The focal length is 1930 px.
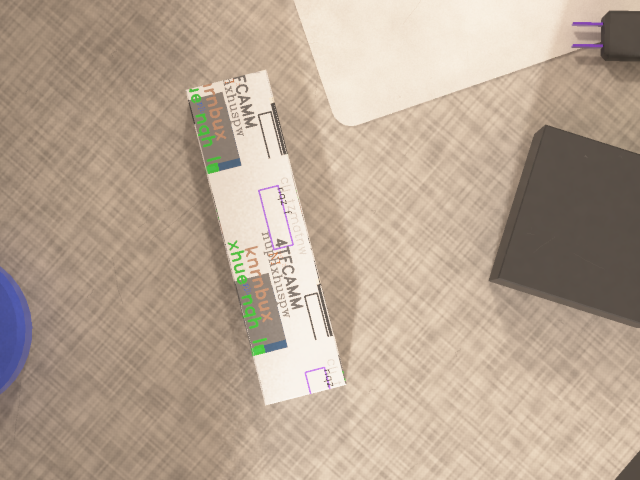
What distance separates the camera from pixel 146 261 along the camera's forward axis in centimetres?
111.7

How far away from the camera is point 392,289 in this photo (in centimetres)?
111.7

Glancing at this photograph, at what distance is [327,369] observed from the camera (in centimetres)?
107.5

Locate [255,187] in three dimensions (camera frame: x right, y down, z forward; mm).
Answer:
(-36, -29, 1080)

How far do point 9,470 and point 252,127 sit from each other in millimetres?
243

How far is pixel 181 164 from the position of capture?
1.119 metres

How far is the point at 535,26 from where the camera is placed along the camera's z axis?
1.122 meters

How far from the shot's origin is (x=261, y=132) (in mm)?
1081

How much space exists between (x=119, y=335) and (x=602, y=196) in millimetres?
287

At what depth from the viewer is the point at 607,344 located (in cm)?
111.6

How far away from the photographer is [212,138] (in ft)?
3.546

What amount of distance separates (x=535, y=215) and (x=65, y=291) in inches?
10.80

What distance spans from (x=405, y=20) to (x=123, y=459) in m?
0.302

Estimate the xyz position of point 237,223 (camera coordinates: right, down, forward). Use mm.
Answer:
(-46, -9, 1079)
